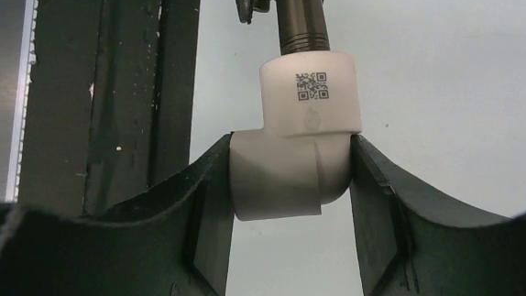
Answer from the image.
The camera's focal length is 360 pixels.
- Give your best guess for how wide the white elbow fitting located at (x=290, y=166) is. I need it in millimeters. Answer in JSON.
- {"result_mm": 48}
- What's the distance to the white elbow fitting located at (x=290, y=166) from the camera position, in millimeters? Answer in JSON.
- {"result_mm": 123}
